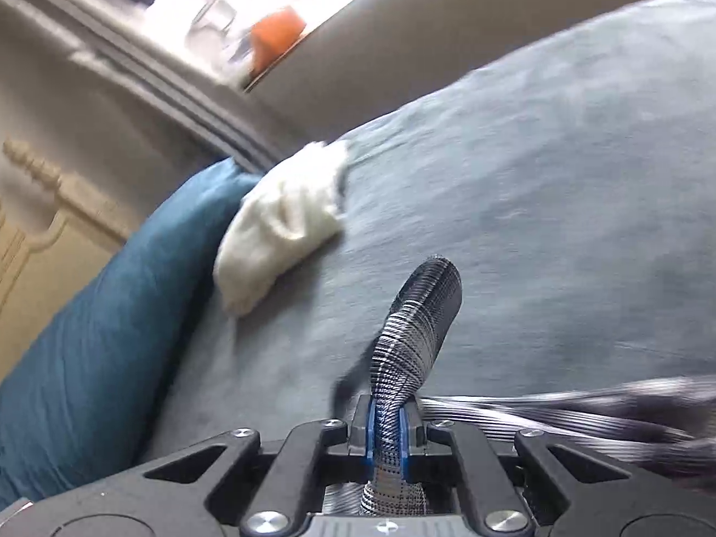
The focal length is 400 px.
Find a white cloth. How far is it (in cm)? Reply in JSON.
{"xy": [291, 213], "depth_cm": 50.1}
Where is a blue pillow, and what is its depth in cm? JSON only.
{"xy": [63, 423], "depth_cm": 52.7}
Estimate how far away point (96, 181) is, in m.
1.048
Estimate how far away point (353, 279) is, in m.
0.426
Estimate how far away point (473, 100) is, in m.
0.445
